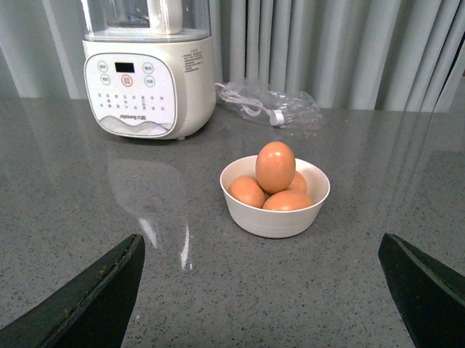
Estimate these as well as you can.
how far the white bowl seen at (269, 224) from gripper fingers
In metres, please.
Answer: 0.185 m
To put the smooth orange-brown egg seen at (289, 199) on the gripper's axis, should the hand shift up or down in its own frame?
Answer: down
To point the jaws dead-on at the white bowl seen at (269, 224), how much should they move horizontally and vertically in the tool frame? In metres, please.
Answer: right by 0.026 m; down by 0.111 m
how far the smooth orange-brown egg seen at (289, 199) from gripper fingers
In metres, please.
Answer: 0.195 m
